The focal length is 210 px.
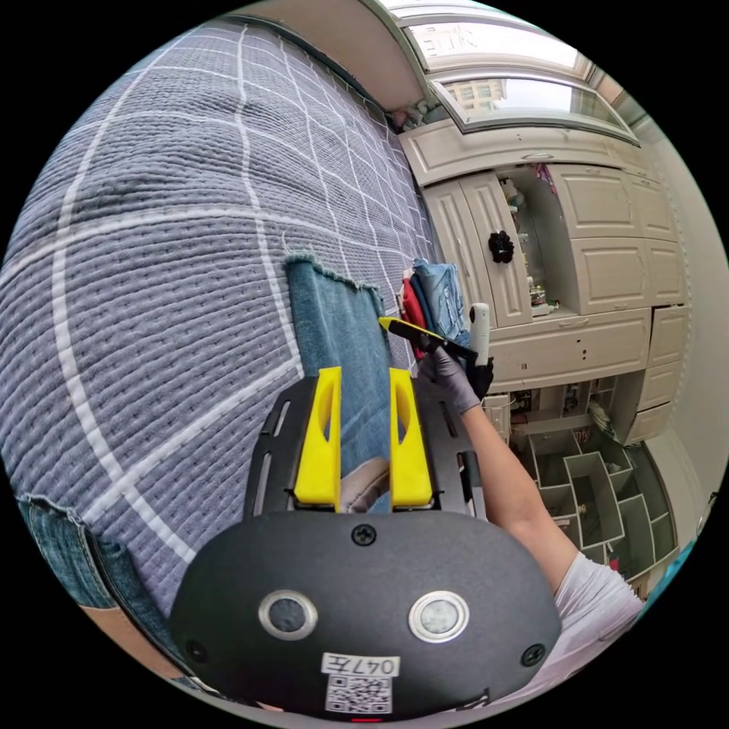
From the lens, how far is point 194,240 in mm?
190

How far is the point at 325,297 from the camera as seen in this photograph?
40.5 centimetres

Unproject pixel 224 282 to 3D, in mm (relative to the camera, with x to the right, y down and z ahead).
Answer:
(-190, -117, 235)

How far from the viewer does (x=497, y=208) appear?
1.46 metres

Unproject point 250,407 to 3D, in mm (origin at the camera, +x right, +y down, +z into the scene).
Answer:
(-156, 50, 262)

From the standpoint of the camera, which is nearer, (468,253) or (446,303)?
(446,303)

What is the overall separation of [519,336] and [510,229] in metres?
1.08

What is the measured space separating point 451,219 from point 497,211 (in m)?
0.47

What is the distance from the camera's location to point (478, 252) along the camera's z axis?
172.6 cm

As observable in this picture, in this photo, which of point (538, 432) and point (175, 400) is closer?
point (175, 400)

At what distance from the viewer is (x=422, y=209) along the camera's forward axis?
1708 mm

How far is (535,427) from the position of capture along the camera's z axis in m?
2.86

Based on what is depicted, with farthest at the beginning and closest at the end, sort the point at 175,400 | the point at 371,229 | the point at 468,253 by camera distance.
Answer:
the point at 468,253, the point at 371,229, the point at 175,400

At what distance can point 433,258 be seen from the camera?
188.9 centimetres

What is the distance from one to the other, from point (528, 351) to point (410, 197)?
192.3 centimetres

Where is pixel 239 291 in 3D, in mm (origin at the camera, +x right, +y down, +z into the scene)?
(-177, -108, 256)

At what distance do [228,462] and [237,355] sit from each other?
139mm

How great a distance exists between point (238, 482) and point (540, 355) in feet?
8.60

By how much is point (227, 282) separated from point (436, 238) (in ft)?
7.23

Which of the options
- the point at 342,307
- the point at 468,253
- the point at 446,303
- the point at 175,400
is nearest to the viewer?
the point at 175,400

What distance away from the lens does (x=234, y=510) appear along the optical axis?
206 millimetres

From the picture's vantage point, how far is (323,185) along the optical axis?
1.551 feet

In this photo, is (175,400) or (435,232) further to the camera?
(435,232)
